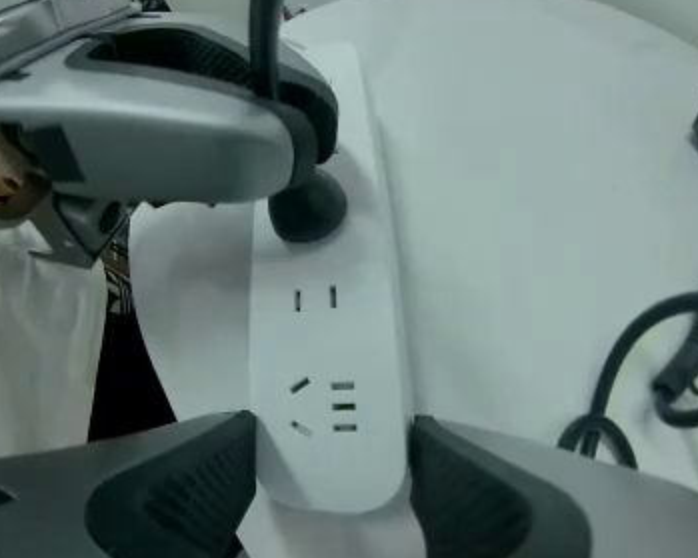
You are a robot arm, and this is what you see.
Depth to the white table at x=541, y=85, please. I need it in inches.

6.9 inches

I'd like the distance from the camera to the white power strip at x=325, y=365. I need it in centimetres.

9.7 centimetres

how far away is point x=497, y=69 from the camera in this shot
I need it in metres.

0.192 metres

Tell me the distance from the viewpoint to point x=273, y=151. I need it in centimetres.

6.1 centimetres

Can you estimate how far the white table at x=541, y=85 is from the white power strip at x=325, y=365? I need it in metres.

0.236 metres

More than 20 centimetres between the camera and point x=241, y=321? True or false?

False

